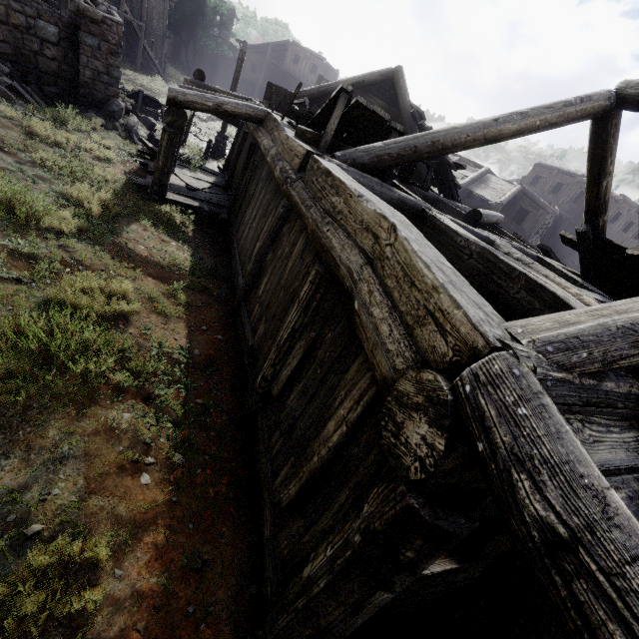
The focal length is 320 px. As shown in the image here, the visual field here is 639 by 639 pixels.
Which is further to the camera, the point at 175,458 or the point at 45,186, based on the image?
the point at 45,186

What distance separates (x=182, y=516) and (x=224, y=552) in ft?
1.88

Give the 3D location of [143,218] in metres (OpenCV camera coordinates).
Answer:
(-4.33, -2.49, 7.84)

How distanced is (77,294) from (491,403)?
560 centimetres

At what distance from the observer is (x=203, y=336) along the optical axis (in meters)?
5.56

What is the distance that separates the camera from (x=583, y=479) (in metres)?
1.25

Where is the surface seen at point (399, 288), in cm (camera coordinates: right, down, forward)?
(61, -24, 244)

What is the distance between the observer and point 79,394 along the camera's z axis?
12.1 ft

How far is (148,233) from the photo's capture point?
752 centimetres

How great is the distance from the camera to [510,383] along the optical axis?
4.93ft

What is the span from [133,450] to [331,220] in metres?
3.45

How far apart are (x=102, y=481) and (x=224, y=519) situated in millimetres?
1316

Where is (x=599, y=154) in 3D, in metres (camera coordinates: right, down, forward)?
(5.63, -3.32, 6.42)

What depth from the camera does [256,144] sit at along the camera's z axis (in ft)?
28.7

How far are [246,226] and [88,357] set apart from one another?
4820 mm

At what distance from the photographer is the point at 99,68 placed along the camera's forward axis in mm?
11766

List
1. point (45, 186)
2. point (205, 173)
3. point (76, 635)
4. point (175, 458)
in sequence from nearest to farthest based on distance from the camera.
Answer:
point (76, 635), point (175, 458), point (45, 186), point (205, 173)

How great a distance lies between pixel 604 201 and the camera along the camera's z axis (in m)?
7.12

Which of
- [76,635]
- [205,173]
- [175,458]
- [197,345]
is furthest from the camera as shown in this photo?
[205,173]

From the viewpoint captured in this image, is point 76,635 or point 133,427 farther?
point 133,427

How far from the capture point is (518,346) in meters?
1.68

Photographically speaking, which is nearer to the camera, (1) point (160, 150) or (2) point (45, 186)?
(2) point (45, 186)

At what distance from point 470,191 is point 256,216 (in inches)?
698
